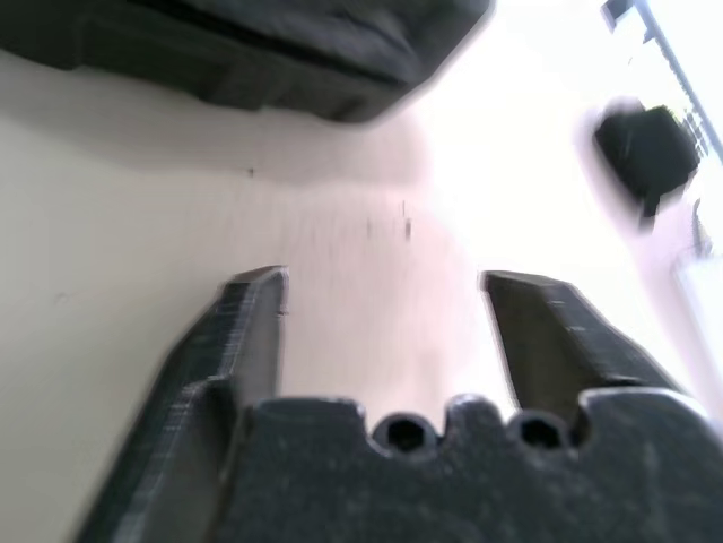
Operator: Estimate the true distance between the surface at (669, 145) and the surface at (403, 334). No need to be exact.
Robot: 29 cm.
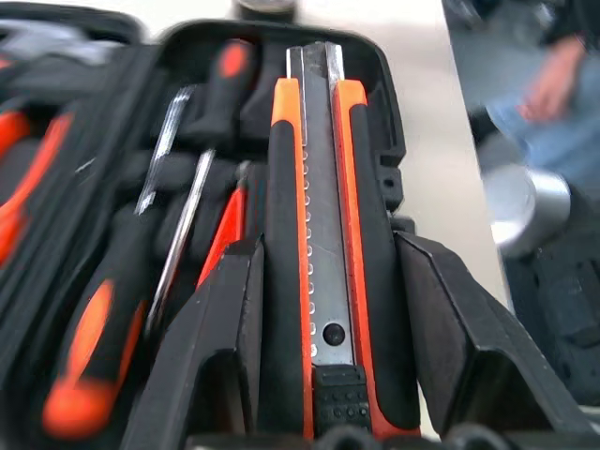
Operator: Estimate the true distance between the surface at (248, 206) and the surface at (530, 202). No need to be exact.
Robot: 28 cm.
